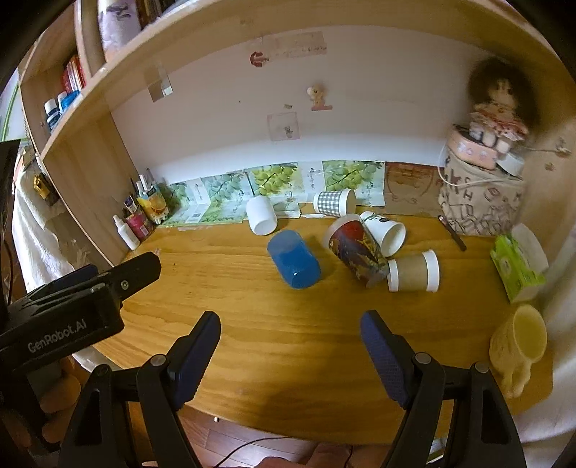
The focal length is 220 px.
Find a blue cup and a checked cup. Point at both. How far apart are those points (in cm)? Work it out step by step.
Blue cup: pixel (293, 264), depth ≈ 37.2 cm
Checked cup: pixel (332, 202), depth ≈ 46.6 cm
Gap in the image plane ≈ 15.5 cm
Depth gap = 46.6 - 37.2 = 9.4 cm
Straight-line distance = sqrt(gap in the image plane^2 + depth gap^2) = sqrt(15.5^2 + 9.4^2) = 18.1 cm
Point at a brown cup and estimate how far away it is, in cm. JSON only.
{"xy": [413, 271], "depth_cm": 31.1}
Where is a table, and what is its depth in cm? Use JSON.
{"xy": [288, 360], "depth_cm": 30.9}
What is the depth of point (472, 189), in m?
0.320
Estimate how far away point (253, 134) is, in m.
0.481
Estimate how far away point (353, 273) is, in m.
0.363
